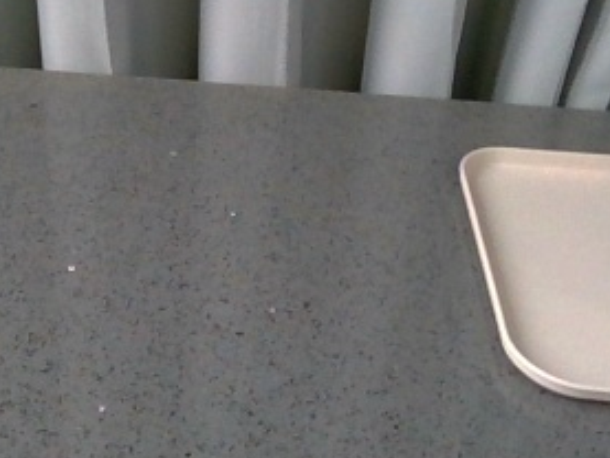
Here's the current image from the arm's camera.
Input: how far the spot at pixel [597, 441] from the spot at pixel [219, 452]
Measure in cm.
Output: 17.2cm
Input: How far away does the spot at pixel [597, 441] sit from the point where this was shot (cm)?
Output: 42.5cm
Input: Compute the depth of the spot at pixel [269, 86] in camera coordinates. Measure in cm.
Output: 69.8cm
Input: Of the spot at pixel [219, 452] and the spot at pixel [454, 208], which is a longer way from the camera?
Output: the spot at pixel [454, 208]
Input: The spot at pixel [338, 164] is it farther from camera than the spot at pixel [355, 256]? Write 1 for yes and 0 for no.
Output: 1
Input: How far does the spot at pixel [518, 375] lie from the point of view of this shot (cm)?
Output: 45.4cm
